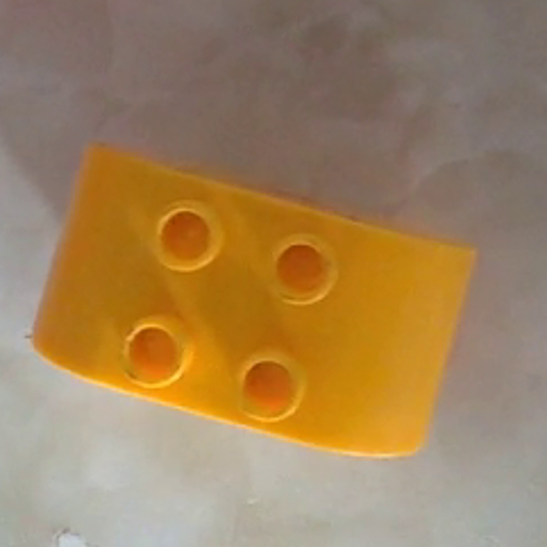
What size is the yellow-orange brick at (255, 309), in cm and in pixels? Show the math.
Real size: about 5.9 cm
Edges: (58, 255), (446, 362)
Apparent size = sqrt((446 - 58)^2 + (362 - 255)^2) = 402 px
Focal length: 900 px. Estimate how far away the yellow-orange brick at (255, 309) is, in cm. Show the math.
Depth = focal length * real size / apparent size = 900 * 5.9 / 402 = 13.2 cm
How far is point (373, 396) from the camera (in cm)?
12.4
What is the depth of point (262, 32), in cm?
16.3
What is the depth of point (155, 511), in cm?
15.9
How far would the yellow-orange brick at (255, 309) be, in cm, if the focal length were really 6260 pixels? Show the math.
Depth = focal length * real size / apparent size = 6260 * 5.9 / 402 = 91.9 cm
